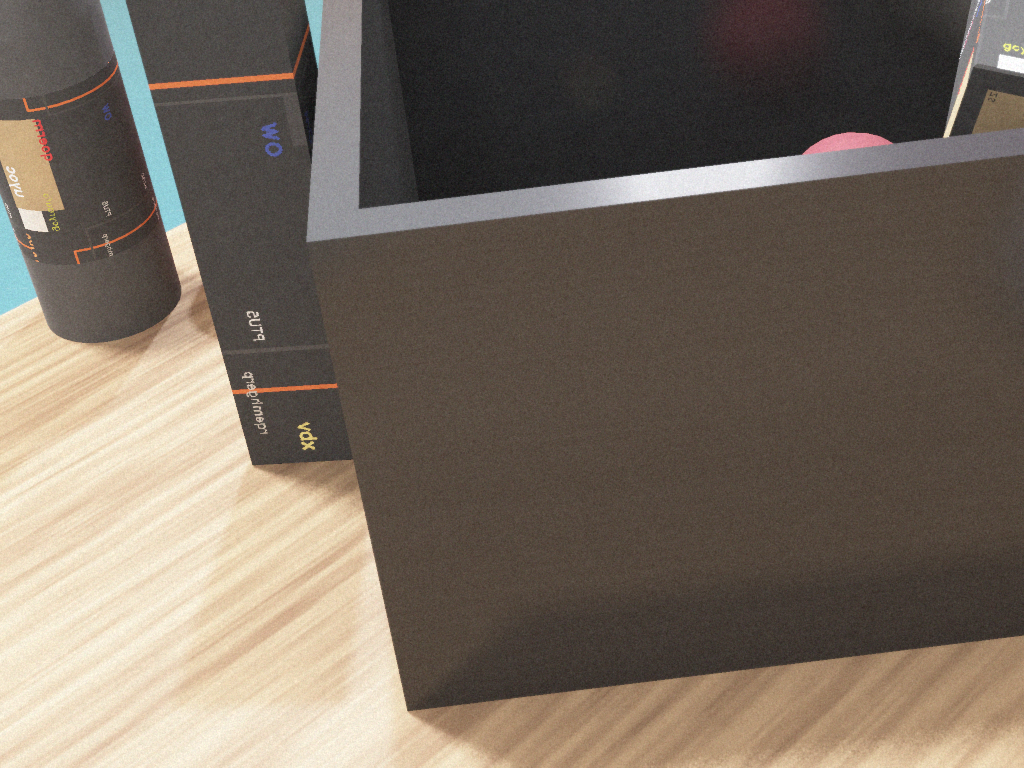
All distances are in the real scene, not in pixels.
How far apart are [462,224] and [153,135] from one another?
2.64 metres

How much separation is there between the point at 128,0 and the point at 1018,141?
25.6cm

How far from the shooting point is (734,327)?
0.36 metres

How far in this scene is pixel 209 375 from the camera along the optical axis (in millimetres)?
591

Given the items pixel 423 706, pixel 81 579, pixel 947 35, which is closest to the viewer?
pixel 423 706

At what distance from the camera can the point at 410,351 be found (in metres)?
0.36

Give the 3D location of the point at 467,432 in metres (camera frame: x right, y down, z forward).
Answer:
(-0.012, 0.013, 0.377)

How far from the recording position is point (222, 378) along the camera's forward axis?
588 millimetres

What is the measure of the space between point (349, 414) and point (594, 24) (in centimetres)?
30.5

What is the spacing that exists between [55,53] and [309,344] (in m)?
0.15

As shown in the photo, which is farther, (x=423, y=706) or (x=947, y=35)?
(x=947, y=35)

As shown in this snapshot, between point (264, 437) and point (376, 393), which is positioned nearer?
point (376, 393)

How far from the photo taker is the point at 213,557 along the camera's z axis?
505 mm

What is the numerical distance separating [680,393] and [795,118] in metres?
0.32

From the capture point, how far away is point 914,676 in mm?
435

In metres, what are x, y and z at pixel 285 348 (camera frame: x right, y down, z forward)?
(-0.080, -0.012, 0.508)

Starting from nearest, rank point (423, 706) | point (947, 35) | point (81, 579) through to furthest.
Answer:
point (423, 706) < point (81, 579) < point (947, 35)

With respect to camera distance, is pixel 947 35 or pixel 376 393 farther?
pixel 947 35

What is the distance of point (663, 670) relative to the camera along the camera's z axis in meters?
0.44

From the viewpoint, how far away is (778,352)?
14.53 inches

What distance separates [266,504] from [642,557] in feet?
0.56

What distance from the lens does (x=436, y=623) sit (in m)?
0.42

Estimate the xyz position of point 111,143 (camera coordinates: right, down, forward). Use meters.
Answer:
(-0.159, -0.096, 0.574)
